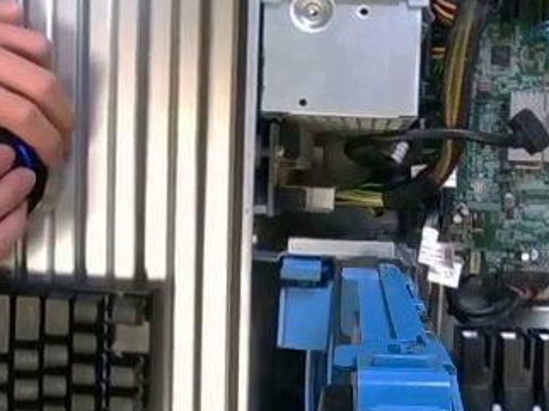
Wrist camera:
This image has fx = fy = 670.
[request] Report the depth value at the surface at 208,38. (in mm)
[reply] I'd estimate 443 mm.
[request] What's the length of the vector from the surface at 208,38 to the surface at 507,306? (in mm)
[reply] They're about 254 mm apart.
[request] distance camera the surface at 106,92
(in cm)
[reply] I'd estimate 45.7 cm.
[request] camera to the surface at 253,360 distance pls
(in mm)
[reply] 279 mm or so.
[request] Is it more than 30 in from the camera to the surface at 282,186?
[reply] No.
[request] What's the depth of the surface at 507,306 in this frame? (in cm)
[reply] About 39.9 cm.
